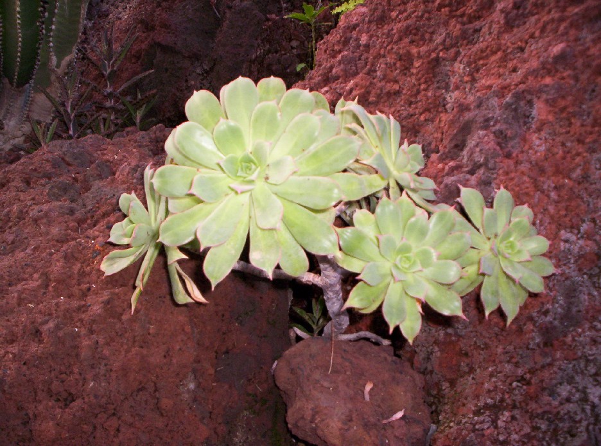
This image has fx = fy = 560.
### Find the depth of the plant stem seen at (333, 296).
Around 60.9 cm.

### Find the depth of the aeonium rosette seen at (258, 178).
Around 49.6 cm.

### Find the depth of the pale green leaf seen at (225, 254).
Around 48.1 cm.

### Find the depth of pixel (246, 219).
Around 49.3 cm.

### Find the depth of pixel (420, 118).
Around 70.6 cm.

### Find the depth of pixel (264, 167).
Around 49.6 cm.

